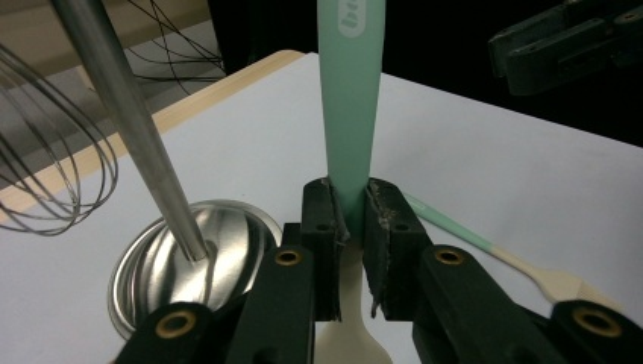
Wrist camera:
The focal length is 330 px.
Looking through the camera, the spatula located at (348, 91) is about 71 millimeters away.
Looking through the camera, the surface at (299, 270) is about 65 millimeters away.
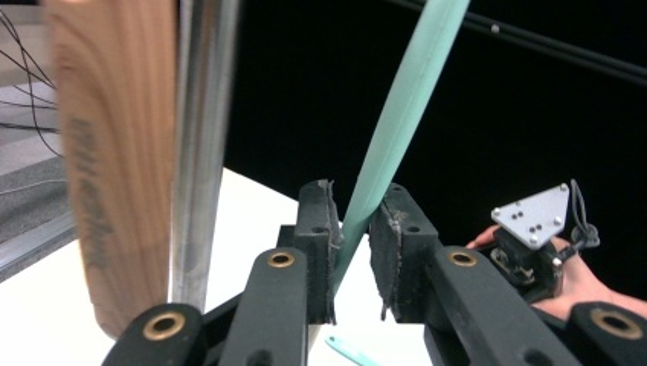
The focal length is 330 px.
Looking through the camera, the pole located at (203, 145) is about 119 millimeters away.
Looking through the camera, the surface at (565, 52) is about 928 millimeters away.
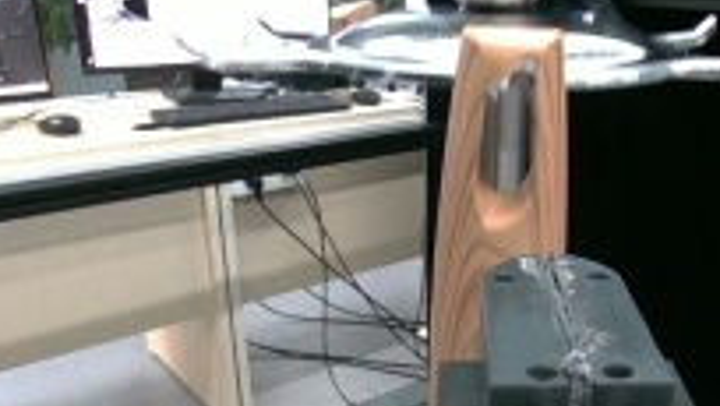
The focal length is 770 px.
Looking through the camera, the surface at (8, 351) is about 1524 millimeters away.
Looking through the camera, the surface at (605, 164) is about 1427 millimeters away.
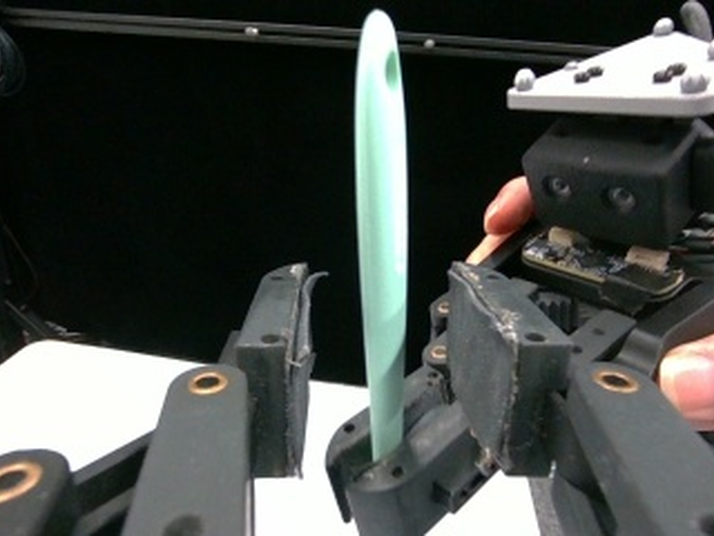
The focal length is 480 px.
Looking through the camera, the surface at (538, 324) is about 78 millimeters away.
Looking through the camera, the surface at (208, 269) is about 1238 millimeters away.
